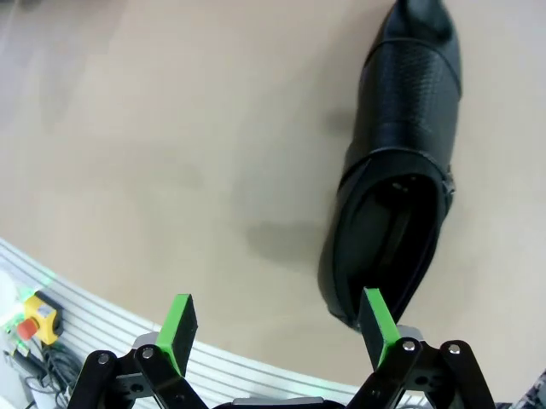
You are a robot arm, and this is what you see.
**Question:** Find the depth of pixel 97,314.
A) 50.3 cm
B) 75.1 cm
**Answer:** A)

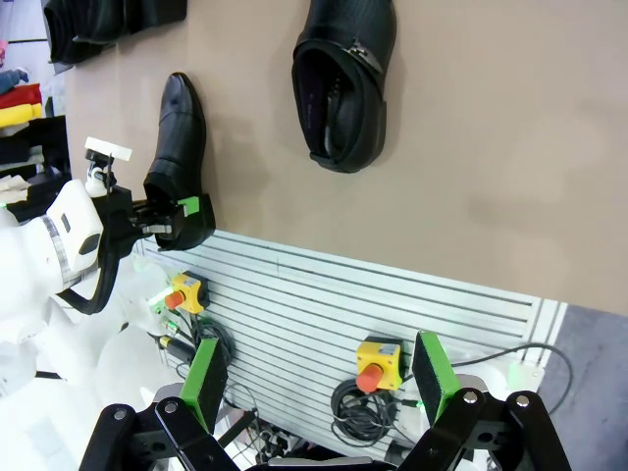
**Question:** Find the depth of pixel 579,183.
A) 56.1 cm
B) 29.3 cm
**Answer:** B)

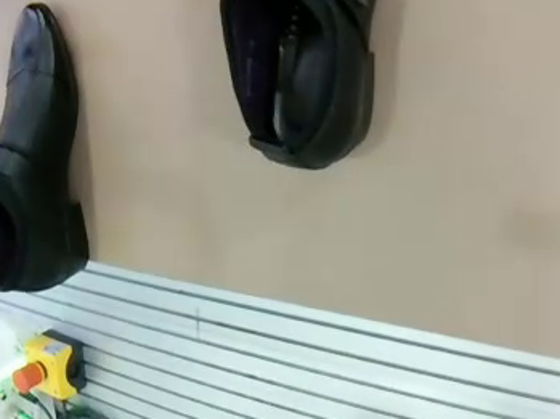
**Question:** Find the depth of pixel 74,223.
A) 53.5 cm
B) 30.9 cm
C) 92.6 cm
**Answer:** A)

